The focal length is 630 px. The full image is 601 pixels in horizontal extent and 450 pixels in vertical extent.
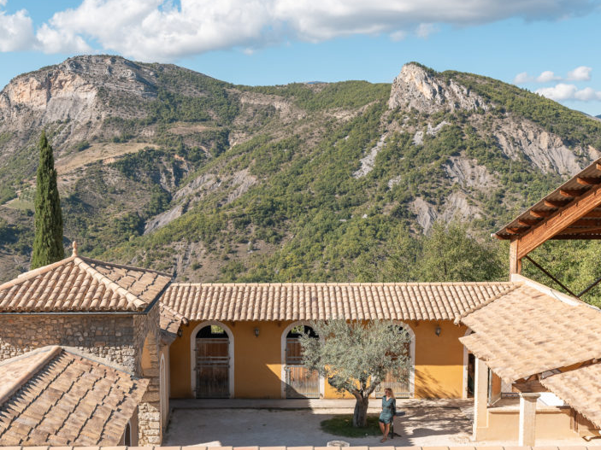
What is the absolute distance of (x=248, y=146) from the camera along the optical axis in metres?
68.7

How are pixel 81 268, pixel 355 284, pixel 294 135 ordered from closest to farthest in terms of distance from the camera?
1. pixel 81 268
2. pixel 355 284
3. pixel 294 135

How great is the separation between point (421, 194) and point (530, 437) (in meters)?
37.1

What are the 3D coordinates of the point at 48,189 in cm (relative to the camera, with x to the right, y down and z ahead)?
(-877, -122, 2175)

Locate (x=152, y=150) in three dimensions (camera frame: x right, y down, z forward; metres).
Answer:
(-16.81, -8.44, 71.57)

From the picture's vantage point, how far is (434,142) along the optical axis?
52.4 m

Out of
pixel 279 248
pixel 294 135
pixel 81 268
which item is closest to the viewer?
pixel 81 268

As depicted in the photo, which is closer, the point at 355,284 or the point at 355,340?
the point at 355,340

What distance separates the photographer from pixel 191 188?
66.3 m

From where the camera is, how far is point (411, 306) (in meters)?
16.9

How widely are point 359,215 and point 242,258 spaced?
29.6 feet

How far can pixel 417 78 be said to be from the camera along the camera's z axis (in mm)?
59201

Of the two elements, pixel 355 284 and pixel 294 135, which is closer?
pixel 355 284

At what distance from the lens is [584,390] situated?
8298 mm

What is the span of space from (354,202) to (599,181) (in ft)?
123

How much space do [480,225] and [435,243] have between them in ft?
46.3

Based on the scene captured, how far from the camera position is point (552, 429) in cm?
1233

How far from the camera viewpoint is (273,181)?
5502 cm

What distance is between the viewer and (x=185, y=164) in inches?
2862

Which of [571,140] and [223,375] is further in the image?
[571,140]

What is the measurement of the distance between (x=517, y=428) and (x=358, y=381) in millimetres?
4081

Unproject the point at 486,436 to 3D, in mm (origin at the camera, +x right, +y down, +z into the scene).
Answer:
(3968, 4540, 13514)

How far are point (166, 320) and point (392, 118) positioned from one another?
45.1m
